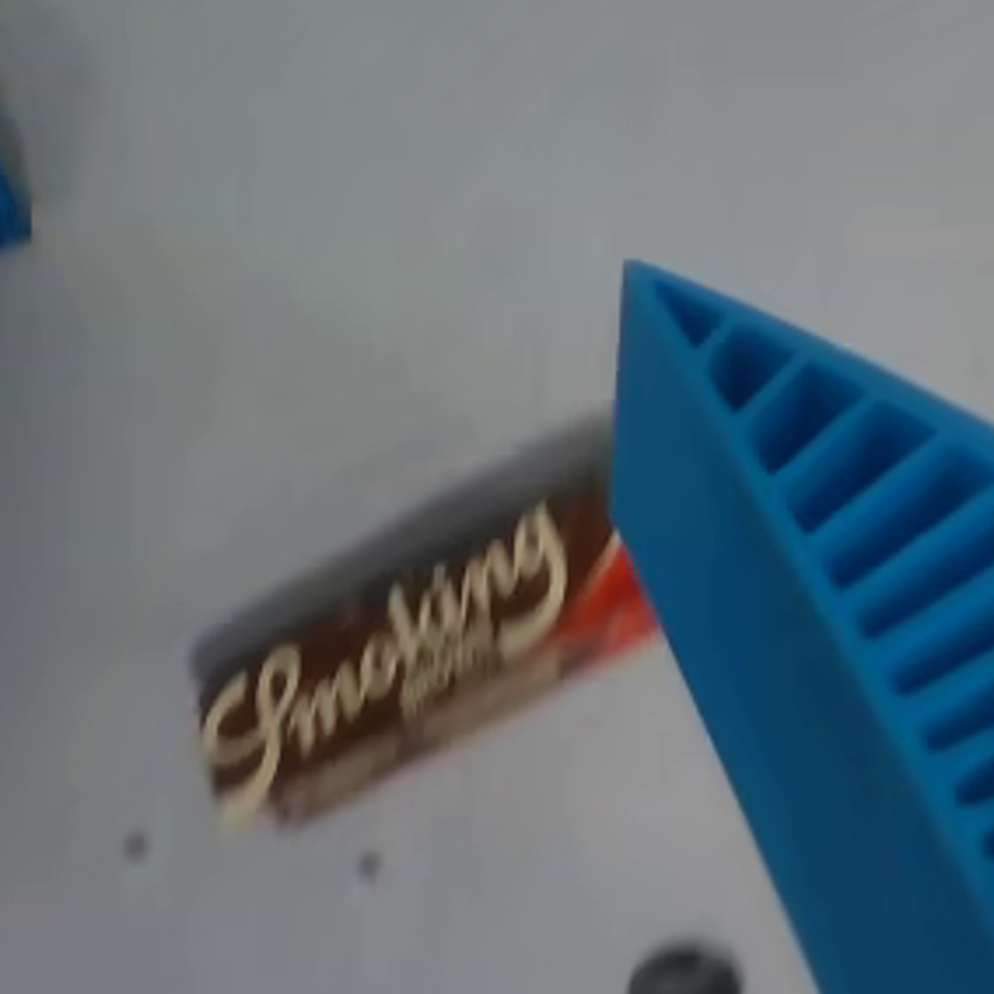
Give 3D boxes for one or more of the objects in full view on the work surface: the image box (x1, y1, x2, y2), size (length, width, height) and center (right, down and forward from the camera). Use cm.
- brown rolling paper pack: [200, 472, 654, 822]; [6.7, 2.0, 2.3]; [-1.2, 2.2, 30.7] cm

